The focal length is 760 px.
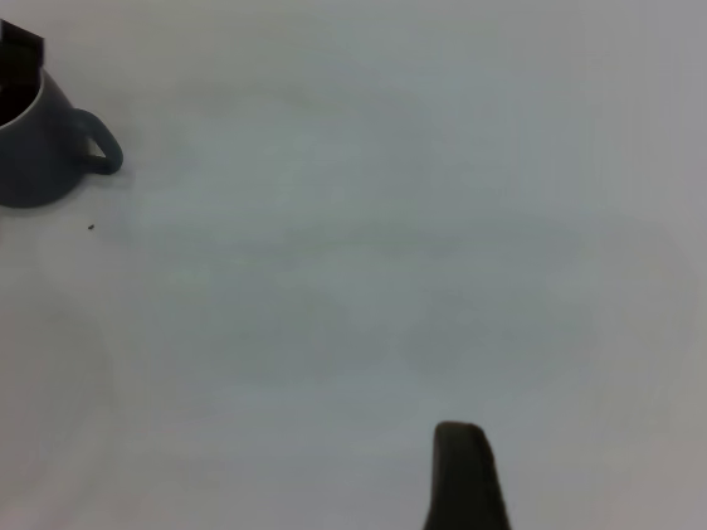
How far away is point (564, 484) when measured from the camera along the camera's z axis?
0.478 meters

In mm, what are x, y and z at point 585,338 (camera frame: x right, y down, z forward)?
(157, 50, 526)

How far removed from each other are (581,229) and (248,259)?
0.246 metres

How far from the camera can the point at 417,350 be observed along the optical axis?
52.3 cm

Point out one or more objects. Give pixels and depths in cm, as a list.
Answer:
- cup [18, 159]: 54.0 cm

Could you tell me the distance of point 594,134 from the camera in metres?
0.613

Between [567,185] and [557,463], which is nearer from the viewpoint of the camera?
[557,463]

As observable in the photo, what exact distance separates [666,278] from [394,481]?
241 mm

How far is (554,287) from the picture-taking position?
54.5 cm

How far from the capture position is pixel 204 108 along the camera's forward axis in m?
0.633

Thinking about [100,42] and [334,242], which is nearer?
[334,242]

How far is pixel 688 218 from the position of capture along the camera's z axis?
0.573 m

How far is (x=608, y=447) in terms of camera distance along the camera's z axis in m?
0.489

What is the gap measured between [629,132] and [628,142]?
0.034ft

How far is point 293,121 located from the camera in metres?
0.624

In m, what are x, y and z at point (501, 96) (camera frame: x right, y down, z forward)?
(0.121, -0.138, 0.634)

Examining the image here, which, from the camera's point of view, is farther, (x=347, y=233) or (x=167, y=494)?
(x=347, y=233)

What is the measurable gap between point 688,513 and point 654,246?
0.187 meters
